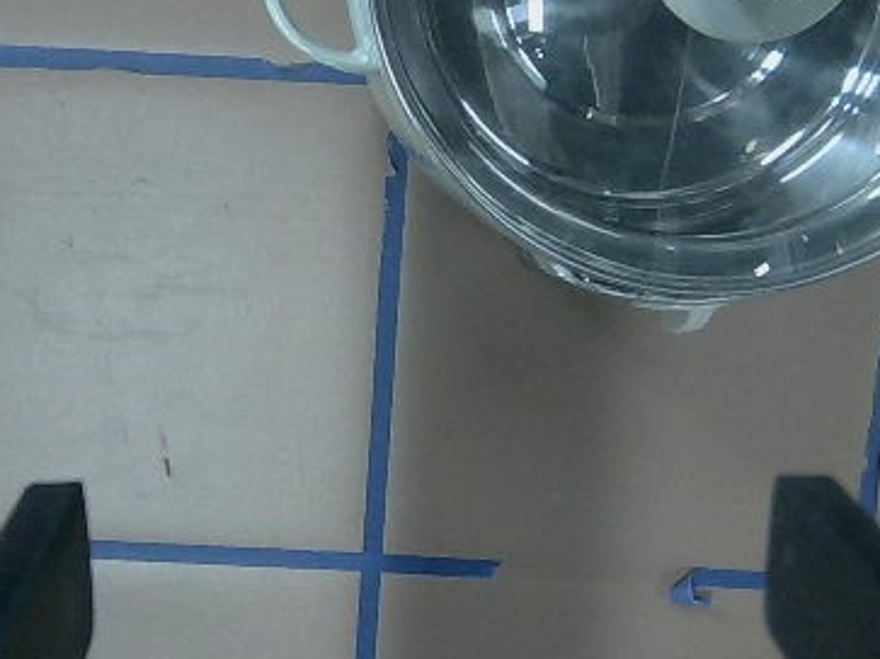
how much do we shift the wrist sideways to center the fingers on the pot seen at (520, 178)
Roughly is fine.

Right: 5 centimetres

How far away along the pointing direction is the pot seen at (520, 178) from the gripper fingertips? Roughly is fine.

Approx. 26 centimetres

